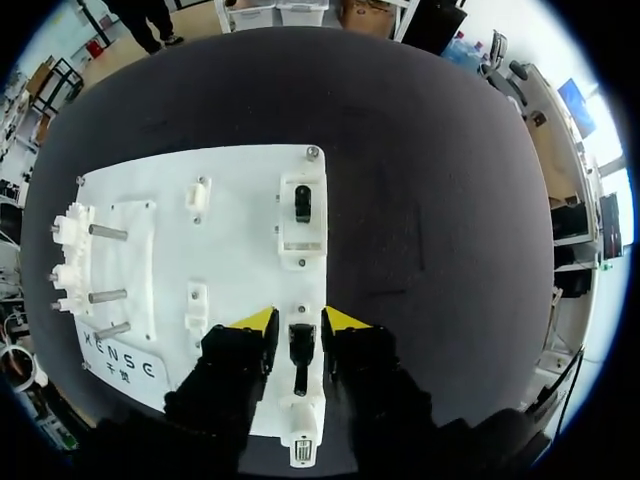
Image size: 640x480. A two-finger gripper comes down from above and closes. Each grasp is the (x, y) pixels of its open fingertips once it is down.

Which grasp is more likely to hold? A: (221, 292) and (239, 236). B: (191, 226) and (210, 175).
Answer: B

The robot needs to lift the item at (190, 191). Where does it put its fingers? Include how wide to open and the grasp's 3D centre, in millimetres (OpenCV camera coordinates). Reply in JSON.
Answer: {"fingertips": [[180, 200], [218, 199]], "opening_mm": 34, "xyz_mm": [-82, -25, 141]}

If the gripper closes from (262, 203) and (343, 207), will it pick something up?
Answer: Yes

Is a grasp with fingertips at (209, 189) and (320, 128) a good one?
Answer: No

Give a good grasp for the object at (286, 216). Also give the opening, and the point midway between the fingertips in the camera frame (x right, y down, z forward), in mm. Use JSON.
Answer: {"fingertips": [[261, 213], [344, 215]], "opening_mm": 52, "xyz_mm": [-3, -12, 129]}

